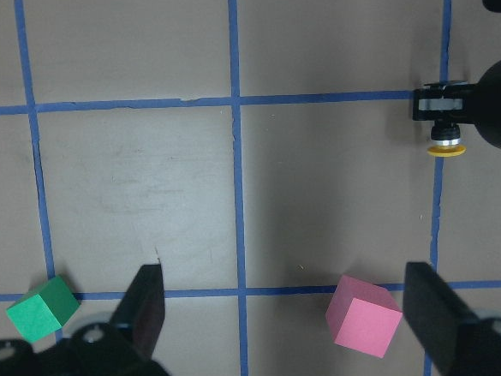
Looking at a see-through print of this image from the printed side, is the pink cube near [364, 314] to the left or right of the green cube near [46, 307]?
right
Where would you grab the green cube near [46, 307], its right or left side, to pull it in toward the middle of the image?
right
